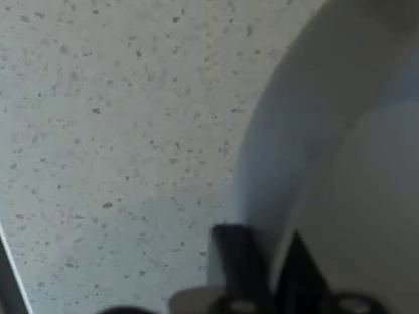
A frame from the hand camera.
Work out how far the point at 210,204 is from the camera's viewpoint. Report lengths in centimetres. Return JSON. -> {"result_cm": 42.0}
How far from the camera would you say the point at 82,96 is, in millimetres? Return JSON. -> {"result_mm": 360}
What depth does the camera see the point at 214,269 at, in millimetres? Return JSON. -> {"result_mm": 156}
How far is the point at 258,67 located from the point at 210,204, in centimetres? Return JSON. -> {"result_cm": 8.0}
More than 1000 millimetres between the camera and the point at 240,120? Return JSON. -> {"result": false}
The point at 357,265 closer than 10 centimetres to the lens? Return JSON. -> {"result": false}
